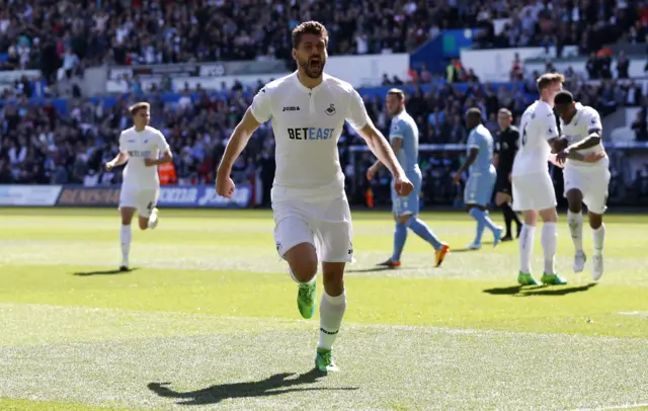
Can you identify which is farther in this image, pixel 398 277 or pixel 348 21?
pixel 348 21

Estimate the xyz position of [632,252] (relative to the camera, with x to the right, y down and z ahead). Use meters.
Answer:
(5.31, 0.81, 21.00)

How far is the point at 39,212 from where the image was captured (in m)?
41.8

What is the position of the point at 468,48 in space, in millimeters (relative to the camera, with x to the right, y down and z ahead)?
(5354, -5842, 45219)

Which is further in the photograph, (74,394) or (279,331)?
(279,331)

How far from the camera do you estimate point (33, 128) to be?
51500 mm

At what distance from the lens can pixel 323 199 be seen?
9.02 meters

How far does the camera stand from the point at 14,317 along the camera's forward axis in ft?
40.8

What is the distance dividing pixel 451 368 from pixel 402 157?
931cm

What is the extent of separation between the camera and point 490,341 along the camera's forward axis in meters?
10.3

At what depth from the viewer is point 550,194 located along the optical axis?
15.3 meters

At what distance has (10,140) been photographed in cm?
5150

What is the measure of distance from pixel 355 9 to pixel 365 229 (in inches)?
895

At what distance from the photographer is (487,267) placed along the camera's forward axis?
60.0 feet

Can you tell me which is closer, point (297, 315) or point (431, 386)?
point (431, 386)

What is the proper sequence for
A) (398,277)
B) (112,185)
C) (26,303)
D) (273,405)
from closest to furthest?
(273,405) < (26,303) < (398,277) < (112,185)

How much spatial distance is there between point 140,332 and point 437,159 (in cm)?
3100

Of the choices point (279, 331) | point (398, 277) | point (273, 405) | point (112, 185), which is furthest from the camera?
point (112, 185)

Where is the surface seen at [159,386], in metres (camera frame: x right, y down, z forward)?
(-1.10, 1.21, 8.16)

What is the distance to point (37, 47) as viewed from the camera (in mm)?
57312

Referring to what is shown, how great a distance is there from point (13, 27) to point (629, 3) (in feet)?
100

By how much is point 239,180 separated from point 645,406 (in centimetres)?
3744

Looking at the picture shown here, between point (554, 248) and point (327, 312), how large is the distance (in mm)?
7032
